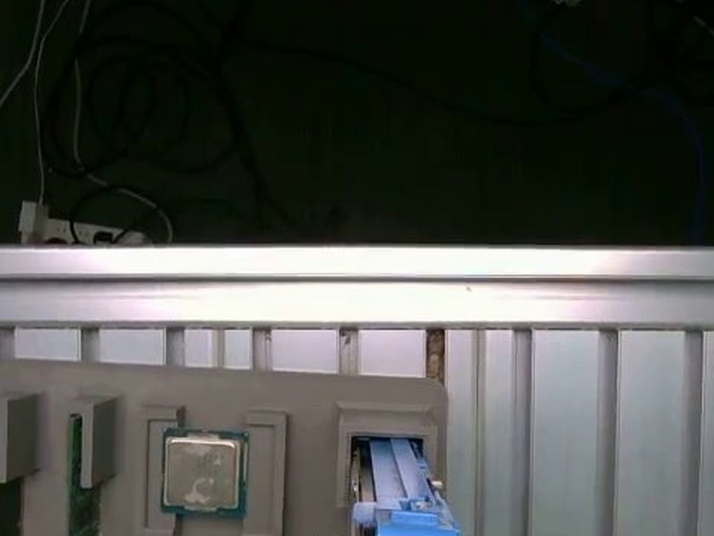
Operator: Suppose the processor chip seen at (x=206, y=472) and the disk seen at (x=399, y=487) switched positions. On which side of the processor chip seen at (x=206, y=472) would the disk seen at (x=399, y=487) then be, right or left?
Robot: Left
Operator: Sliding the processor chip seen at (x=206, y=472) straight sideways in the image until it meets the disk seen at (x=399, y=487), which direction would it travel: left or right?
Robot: Right
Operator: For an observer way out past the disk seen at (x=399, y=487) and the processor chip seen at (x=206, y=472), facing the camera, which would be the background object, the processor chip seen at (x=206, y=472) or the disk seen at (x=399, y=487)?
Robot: The disk
